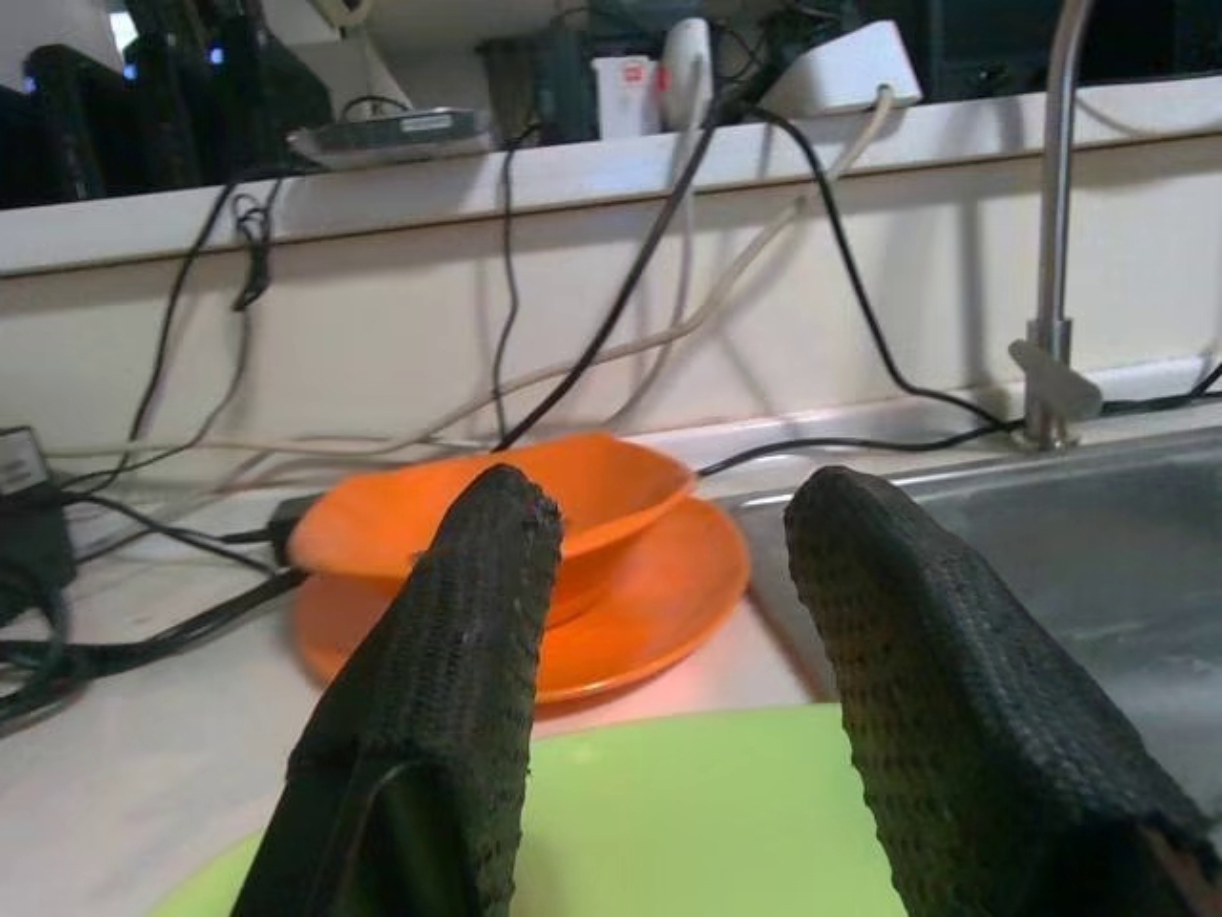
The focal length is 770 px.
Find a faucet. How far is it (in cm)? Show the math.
Location: (1062, 396)
Edge pixels: (1050, 71), (1057, 450)
Span in the image = √((1057 − 1050)² + (450 − 71)²) = 379 px
Real span ≈ 24.7 cm
Depth = focal length × real span ÷ span in the image = 770 × 24.7 ÷ 379 = 50.2 cm
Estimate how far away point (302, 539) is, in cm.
34.3
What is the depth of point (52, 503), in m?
0.492
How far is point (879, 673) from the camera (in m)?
0.077
